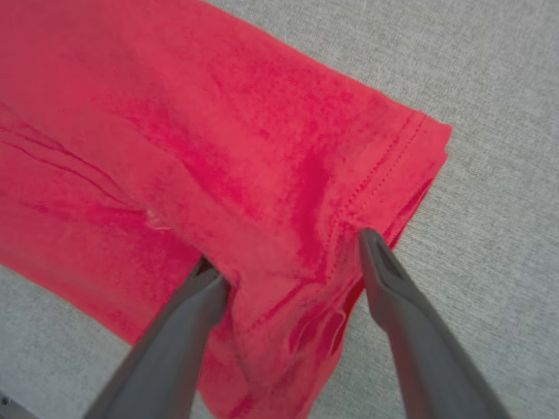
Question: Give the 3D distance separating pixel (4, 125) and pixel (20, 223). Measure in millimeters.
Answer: Somewhere around 46 mm.

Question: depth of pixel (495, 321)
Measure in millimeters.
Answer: Depth: 117 mm.

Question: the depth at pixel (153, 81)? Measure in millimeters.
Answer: Roughly 131 mm from the viewpoint.

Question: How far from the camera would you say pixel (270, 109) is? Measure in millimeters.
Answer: I'd estimate 131 mm.

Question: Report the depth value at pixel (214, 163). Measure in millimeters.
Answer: Roughly 122 mm from the viewpoint.

